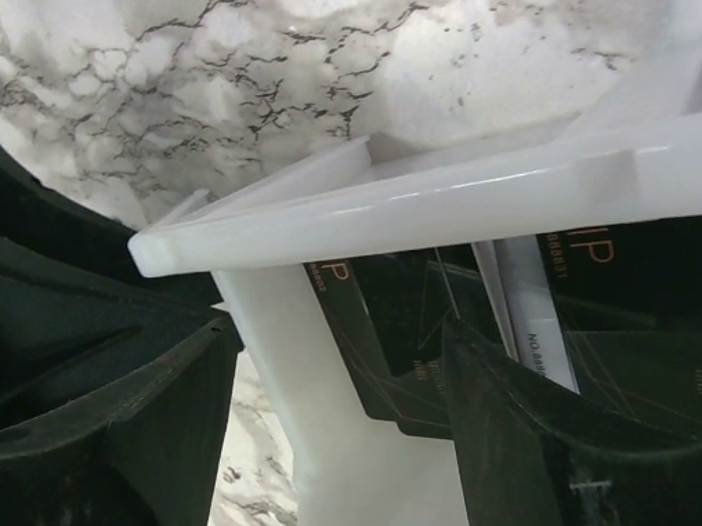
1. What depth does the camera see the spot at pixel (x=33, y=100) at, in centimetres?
about 26.9 centimetres
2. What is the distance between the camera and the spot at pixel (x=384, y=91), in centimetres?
about 16.2 centimetres
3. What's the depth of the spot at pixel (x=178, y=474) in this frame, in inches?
about 4.0 inches
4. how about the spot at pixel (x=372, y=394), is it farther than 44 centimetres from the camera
nope
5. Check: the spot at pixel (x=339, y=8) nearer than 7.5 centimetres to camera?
nope
